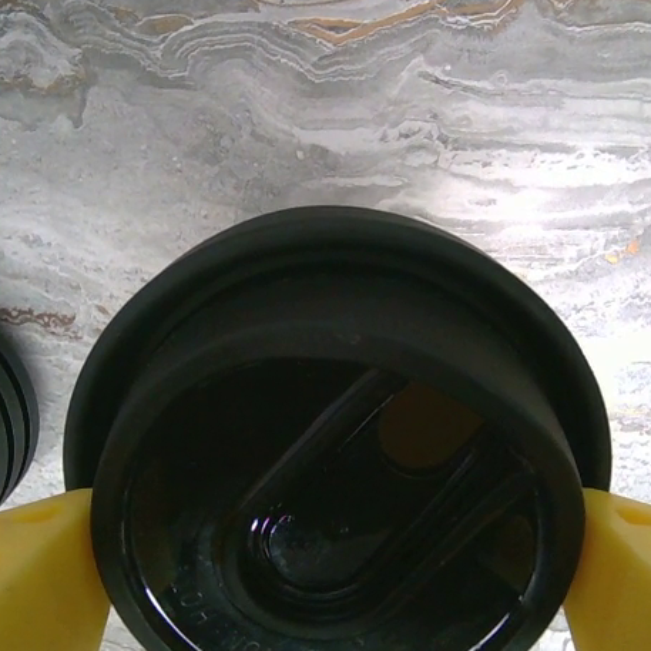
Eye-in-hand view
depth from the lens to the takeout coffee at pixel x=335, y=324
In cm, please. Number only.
6.8
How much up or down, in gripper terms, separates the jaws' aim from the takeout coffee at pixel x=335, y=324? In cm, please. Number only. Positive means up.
+4.1
